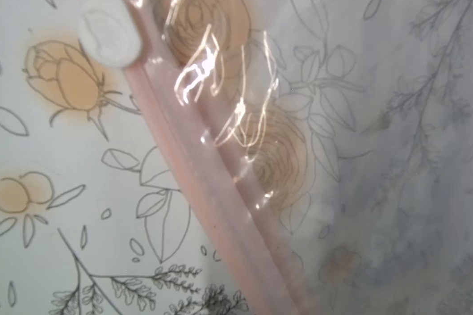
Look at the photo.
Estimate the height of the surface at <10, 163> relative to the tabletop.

About 0.0 in

